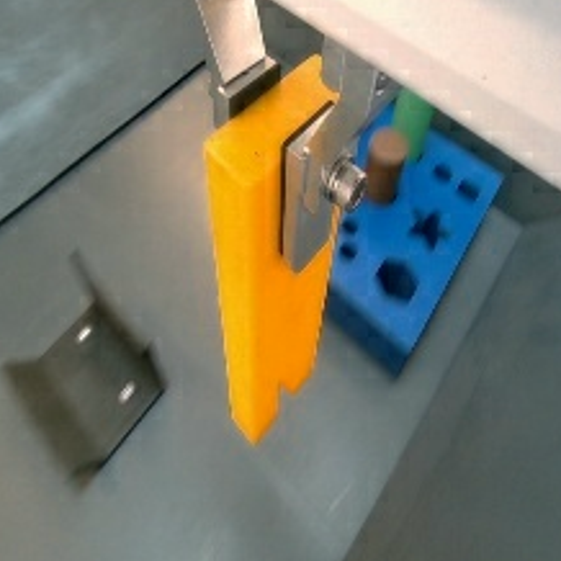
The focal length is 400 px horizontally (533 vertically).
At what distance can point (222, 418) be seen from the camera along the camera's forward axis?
40.1 cm

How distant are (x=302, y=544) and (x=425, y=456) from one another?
127 mm

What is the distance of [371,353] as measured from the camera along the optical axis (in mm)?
432

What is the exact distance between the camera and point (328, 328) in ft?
1.480

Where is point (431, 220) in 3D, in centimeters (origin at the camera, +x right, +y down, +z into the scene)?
(17.1, -5.1, 46.8)

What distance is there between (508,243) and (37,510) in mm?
567

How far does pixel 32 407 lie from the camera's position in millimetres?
359

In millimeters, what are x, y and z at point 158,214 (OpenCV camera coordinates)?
(-158, -64, 514)

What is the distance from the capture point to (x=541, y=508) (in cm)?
27.9

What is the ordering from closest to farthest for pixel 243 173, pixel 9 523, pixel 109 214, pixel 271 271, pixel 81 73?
pixel 243 173
pixel 271 271
pixel 9 523
pixel 109 214
pixel 81 73

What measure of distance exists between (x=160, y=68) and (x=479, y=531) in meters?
0.592

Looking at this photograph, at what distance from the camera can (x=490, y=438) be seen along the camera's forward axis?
0.341 m

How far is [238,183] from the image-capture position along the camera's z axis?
0.124 metres

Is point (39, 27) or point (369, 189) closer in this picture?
point (369, 189)

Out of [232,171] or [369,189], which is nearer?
[232,171]

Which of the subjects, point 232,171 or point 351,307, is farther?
point 351,307

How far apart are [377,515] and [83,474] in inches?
10.85

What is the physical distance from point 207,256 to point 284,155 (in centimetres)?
37.3

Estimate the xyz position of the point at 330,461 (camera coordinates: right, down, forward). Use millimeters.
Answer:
(48, 132, 387)

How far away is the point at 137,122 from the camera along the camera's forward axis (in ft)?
1.934

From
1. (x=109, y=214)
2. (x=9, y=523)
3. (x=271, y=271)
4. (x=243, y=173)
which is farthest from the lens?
(x=109, y=214)

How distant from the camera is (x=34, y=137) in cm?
51.4

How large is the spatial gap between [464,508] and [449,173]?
29.9 cm
